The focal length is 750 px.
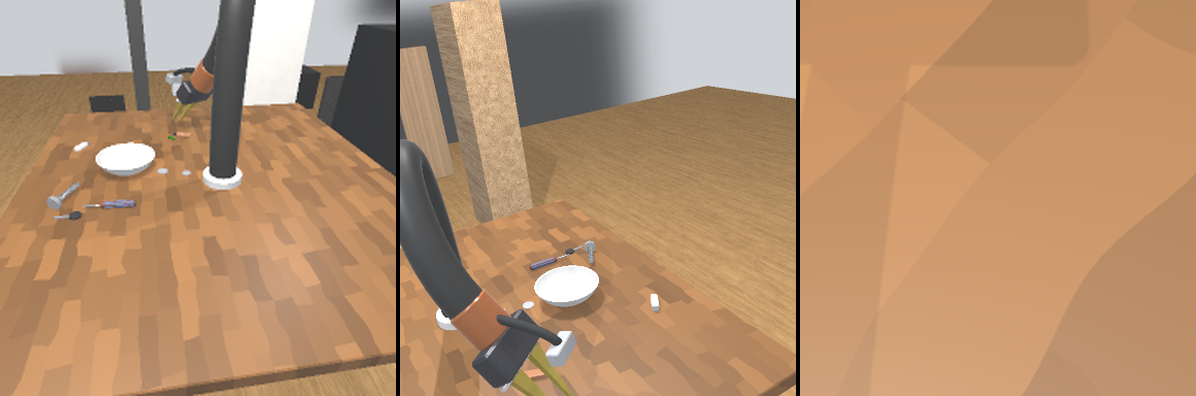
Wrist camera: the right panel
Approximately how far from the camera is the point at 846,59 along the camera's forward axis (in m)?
0.153

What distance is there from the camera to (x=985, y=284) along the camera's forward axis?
132 mm

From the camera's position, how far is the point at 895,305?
0.442ft

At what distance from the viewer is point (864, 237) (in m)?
0.140

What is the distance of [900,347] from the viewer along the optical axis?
0.132m

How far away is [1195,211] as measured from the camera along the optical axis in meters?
0.127

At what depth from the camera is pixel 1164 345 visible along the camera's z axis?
0.399 feet
